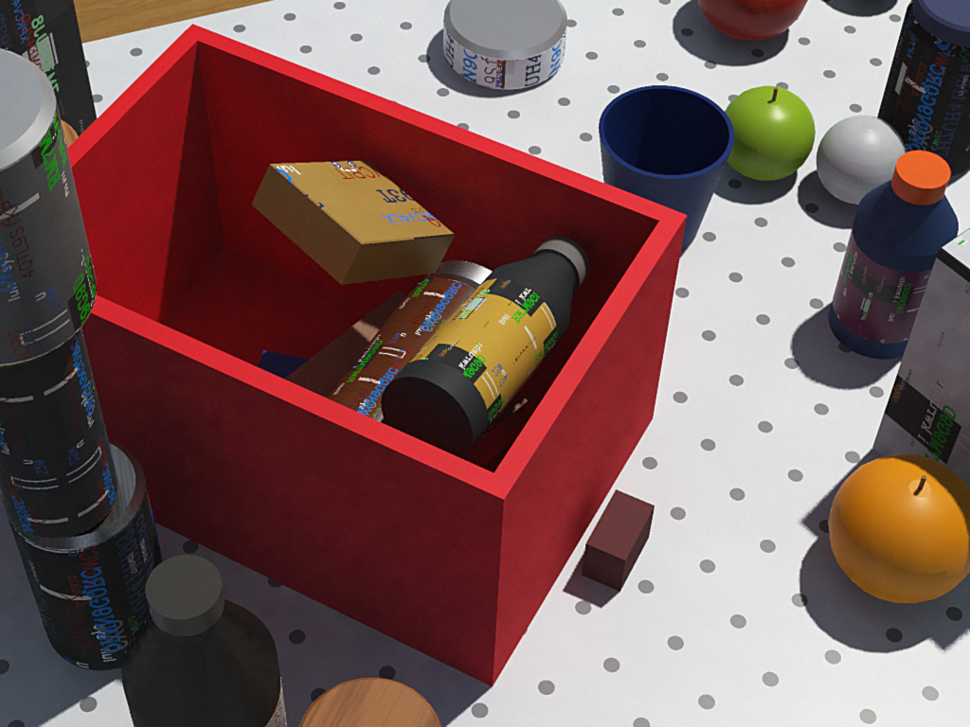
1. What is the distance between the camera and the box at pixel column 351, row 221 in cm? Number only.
86.3
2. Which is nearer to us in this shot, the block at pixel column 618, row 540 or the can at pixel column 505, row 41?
block
